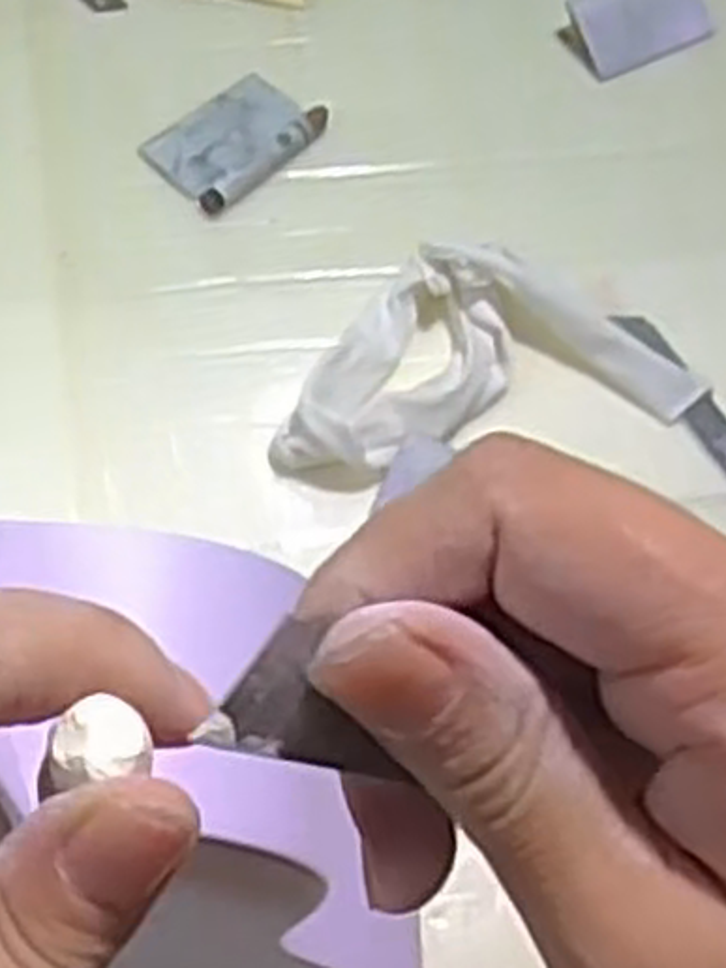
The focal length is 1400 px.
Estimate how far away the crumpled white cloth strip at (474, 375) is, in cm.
59.7
